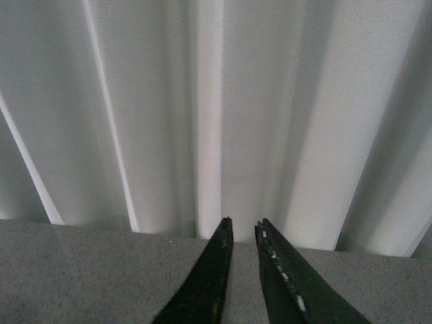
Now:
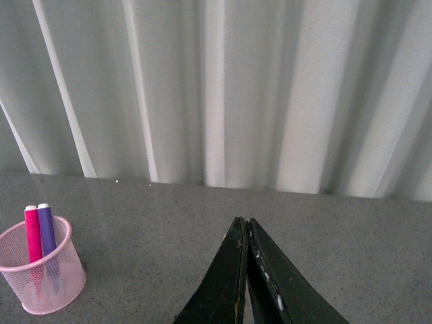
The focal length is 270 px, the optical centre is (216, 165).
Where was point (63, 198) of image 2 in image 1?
[19, 259]
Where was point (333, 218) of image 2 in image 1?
[357, 291]
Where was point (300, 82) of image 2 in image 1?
[319, 123]
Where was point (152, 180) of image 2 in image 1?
[132, 228]
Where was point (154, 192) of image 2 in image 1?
[134, 248]
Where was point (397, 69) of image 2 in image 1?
out of view
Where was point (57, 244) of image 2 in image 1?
out of view
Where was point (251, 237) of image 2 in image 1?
on the gripper
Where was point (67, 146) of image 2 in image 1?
[29, 186]
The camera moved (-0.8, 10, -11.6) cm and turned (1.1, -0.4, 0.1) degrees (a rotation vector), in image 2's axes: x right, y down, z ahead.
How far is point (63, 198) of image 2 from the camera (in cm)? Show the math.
Match in image 1: (19, 259)
Lens distortion: small
Without the rotation = (19, 259) rotated by (-1.1, 0.4, -0.1) degrees = (21, 265)
Shift in y = 265 - 198 = 67 px
Pixels from centre = 265 - 165 = 100 px
Depth = (focal length * move down - pixels from centre * move ahead) / shift = (270 * 10 - 100 * (-11.6)) / 67 = (2700 - (-1160)) / 67 = 3860 / 67 = 57.6 cm
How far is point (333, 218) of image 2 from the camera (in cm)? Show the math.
Match in image 1: (357, 291)
Lens distortion: small
Without the rotation = (357, 291) rotated by (-1.1, 0.4, -0.1) degrees = (361, 298)
Shift in y = 298 - 218 = 80 px
Pixels from centre = 298 - 165 = 133 px
Depth = (focal length * move down - pixels from centre * move ahead) / shift = (270 * 10 - 133 * (-11.6)) / 80 = (2700 - (-1542.8)) / 80 = 4242.8 / 80 = 53.0 cm
